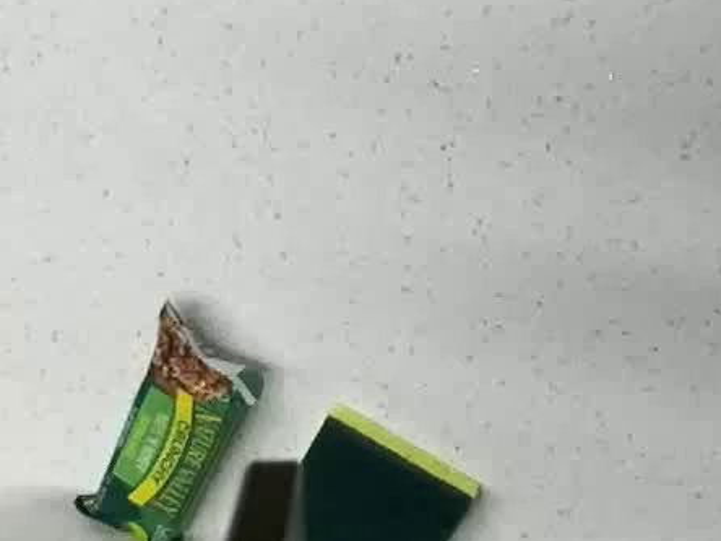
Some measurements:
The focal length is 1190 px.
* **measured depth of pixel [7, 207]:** 19.9 inches
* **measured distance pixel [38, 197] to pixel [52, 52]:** 2.4 inches
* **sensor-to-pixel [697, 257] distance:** 17.1 inches
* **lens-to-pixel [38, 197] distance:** 19.6 inches
